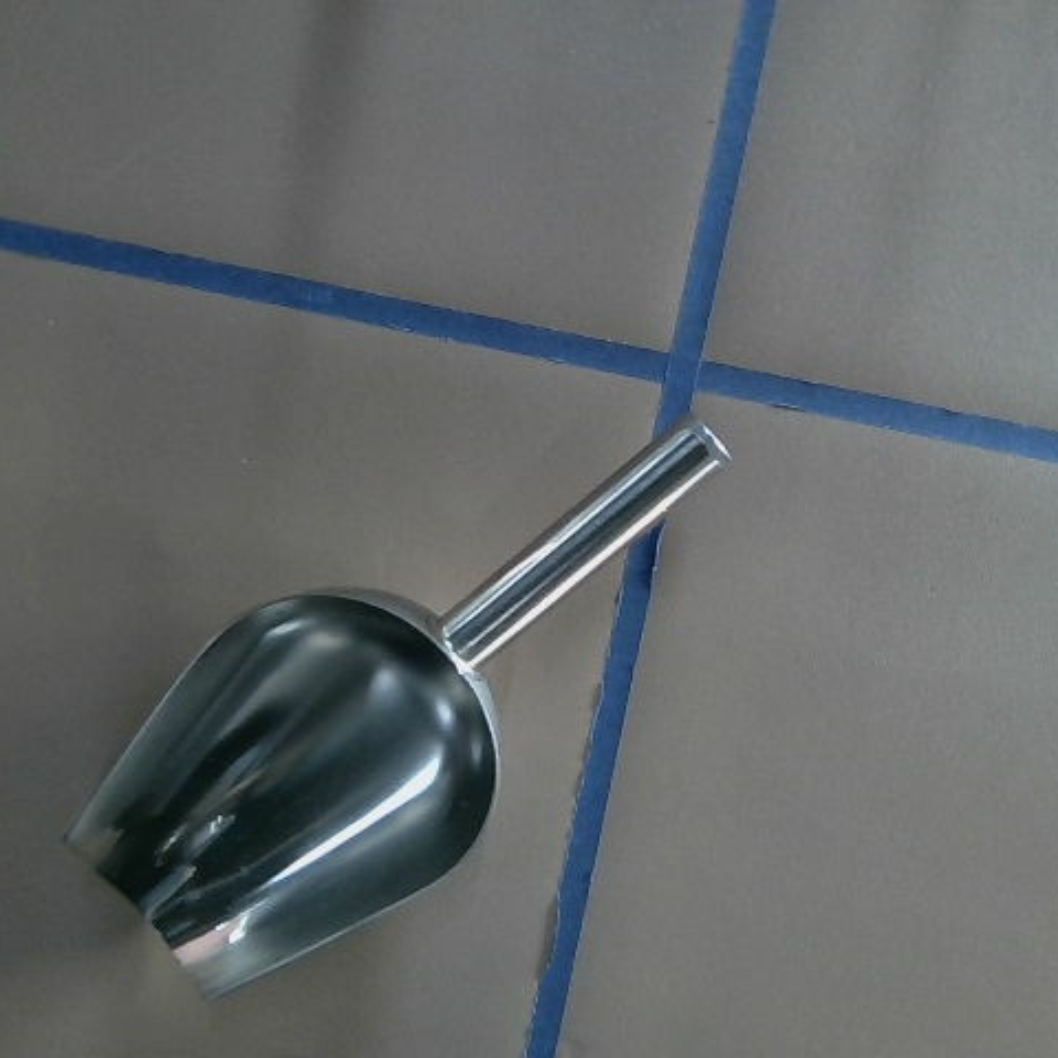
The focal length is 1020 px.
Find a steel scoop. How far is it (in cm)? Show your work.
Pixel: (307, 781)
Edge pixels: (150, 919), (698, 421)
Span in pixels = √((698 - 150)² + (919 - 421)²) = 740 px
Real span ≈ 23.0 cm
Depth = focal length × real span / span in pixels = 1020 × 23.0 / 740 = 31.7 cm
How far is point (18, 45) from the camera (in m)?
0.325
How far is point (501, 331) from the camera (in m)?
0.331
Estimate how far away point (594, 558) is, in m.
0.284
